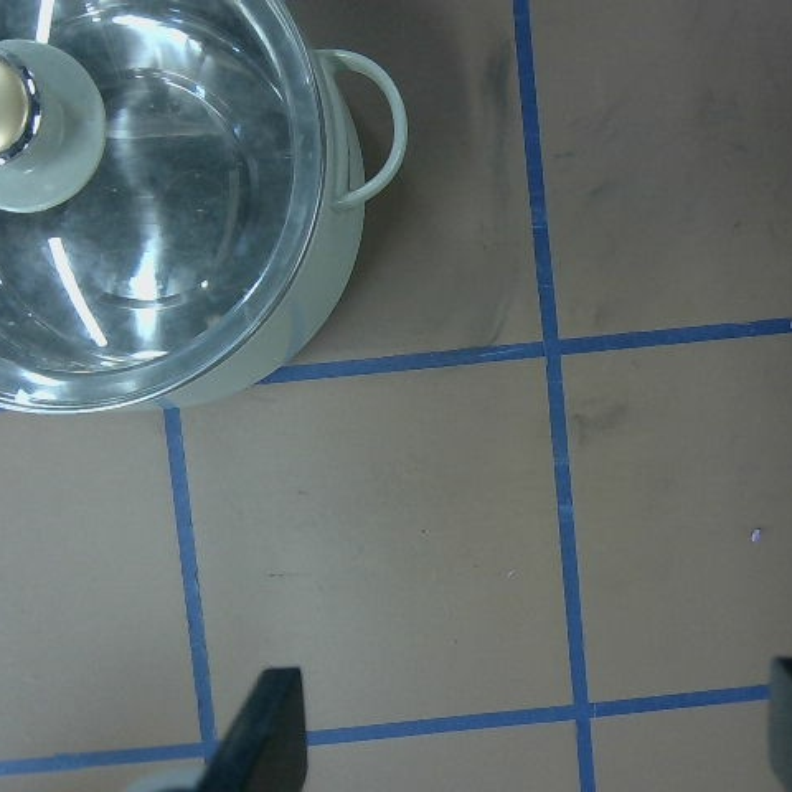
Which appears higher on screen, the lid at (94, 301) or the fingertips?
the lid at (94, 301)
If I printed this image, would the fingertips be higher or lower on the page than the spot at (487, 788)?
higher
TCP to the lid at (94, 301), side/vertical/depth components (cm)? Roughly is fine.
21 centimeters to the left, 9 centimeters up, 25 centimeters forward
